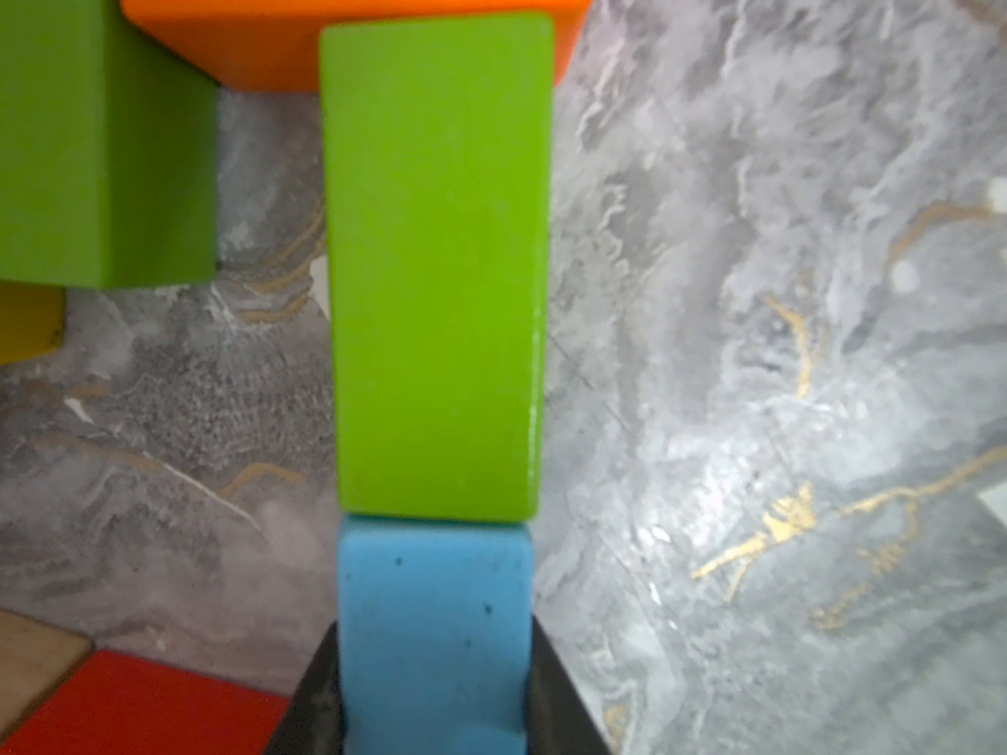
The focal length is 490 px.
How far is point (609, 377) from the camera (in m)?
0.09
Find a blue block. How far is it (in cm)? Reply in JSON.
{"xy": [430, 594], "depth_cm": 7.1}
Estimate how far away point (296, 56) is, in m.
0.07
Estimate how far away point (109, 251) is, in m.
0.07
